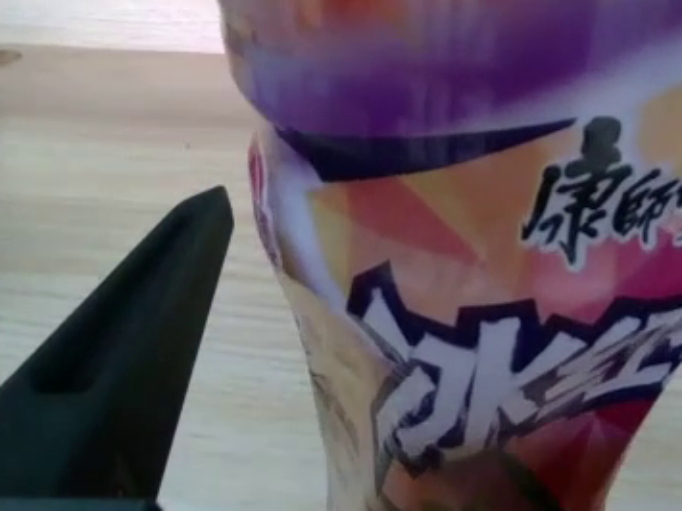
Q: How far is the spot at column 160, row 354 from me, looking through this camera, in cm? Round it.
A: Depth: 10 cm.
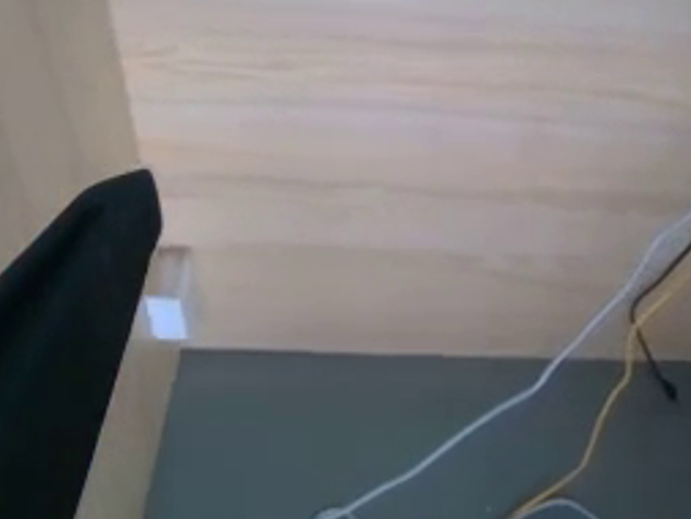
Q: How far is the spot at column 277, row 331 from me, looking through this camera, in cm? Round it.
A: Depth: 126 cm.
